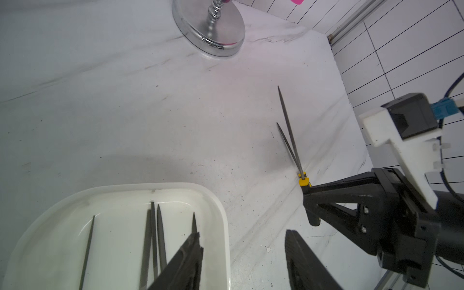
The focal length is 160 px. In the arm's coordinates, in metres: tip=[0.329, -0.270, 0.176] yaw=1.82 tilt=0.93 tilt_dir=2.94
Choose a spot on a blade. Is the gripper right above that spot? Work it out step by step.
Blade: at (158, 213)
Spot straight below the gripper: (181, 219)
Error right in the picture ≈ -0.031 m
Error up in the picture ≈ 0.008 m
Picture right, in the arm's axes = (cos(yaw), sin(yaw)) = (cos(1.82), sin(1.82)) = (-0.247, 0.969)
Picture up, in the arm's axes = (-sin(yaw), cos(yaw)) = (-0.969, -0.247)
Move = error right · picture right + error up · picture up = -0.031 · (-0.247, 0.969) + 0.008 · (-0.969, -0.247) = (0.000, -0.032) m
Goal = tip + move = (0.329, -0.270) + (0.000, -0.032) = (0.329, -0.302) m
Length of the move = √(0.000² + (-0.032)²) = 0.032 m
Lined up (within 0.02 m)? 0.032 ≥ 0.02, so no
